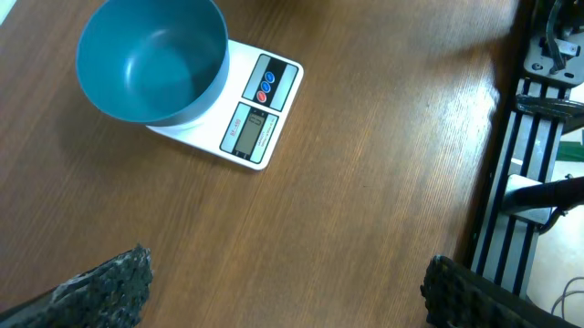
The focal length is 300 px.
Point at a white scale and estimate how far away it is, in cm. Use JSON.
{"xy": [235, 131], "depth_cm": 37.5}
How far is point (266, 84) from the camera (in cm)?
38.7
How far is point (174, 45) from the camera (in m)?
0.383
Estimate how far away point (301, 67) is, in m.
0.394
